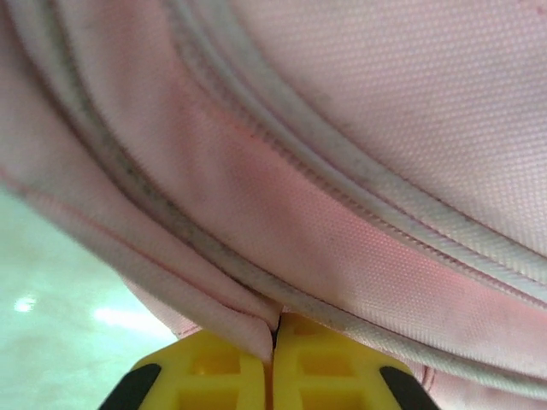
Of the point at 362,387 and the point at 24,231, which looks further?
the point at 24,231

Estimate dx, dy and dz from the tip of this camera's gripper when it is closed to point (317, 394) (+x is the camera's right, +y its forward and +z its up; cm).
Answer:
(0.8, -3.5, 0.2)

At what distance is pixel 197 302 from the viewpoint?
7.0 cm

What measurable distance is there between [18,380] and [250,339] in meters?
0.133

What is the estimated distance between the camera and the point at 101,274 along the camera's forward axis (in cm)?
14.4

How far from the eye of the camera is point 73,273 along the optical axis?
14.1 centimetres

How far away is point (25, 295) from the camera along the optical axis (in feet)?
0.451

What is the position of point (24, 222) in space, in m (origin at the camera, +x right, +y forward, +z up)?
(-0.098, 0.133, -0.006)

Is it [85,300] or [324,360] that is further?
[85,300]

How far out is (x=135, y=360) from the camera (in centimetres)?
15.4

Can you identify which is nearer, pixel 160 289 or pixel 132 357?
pixel 160 289

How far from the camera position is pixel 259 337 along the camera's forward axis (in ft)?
0.237

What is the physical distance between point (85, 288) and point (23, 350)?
3.6 cm

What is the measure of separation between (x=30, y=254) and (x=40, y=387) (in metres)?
0.060

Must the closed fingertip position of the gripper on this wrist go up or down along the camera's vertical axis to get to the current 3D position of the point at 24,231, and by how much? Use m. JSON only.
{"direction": "up", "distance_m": 0.025}

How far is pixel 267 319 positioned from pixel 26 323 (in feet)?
0.398

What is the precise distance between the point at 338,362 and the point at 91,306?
11.9 centimetres

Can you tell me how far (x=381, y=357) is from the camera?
67 millimetres

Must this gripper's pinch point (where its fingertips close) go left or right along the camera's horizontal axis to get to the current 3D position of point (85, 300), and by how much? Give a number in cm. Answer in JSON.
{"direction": "left", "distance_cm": 8.0}

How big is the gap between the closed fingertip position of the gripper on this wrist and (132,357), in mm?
94

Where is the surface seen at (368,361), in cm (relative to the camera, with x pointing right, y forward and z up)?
(2.0, 6.5, -3.0)

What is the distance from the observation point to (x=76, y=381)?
0.487ft

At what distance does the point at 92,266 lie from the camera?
0.469ft

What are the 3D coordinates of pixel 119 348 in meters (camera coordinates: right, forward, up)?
(-0.068, 0.151, -0.064)

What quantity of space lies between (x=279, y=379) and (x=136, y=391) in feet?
0.080
